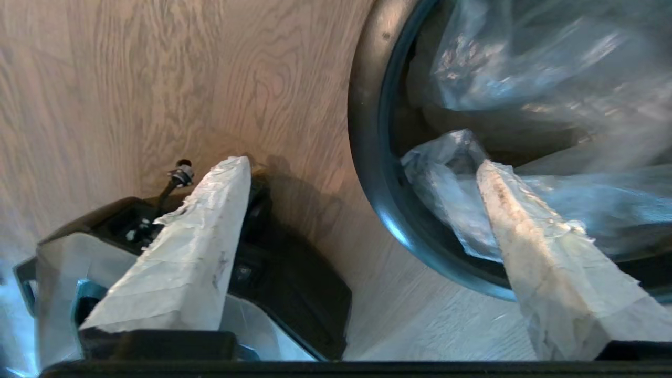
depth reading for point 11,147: 733 mm
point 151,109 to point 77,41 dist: 155 mm
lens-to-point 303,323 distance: 432 mm
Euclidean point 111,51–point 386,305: 688 mm
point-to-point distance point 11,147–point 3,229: 355 mm
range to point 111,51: 559 mm
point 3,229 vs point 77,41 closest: point 77,41
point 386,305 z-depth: 700 mm
